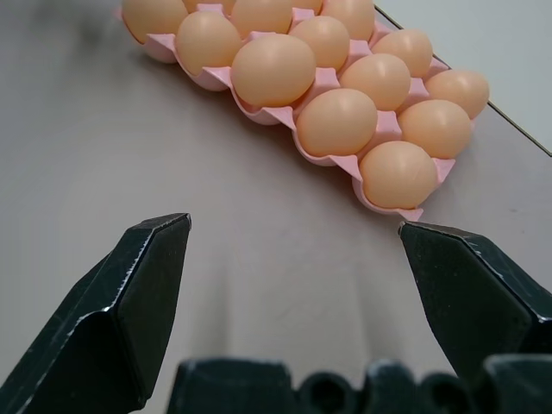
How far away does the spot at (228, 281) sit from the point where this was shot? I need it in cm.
about 16.8 cm
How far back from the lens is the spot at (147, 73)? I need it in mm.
about 235 mm
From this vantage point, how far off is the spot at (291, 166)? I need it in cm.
about 21.4 cm
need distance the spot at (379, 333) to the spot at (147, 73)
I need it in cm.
about 21.9 cm
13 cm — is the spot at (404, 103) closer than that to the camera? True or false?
false
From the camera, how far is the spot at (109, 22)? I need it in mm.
about 254 mm
